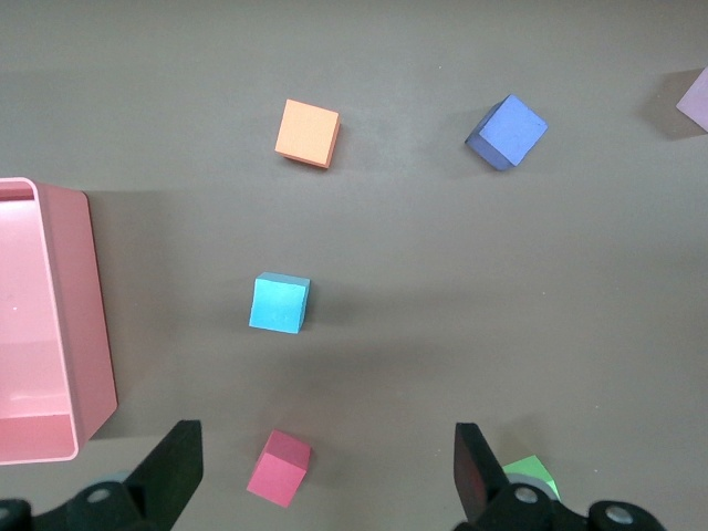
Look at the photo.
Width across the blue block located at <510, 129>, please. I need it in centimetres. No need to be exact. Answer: 6 centimetres
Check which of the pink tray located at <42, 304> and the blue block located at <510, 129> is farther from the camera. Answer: The pink tray
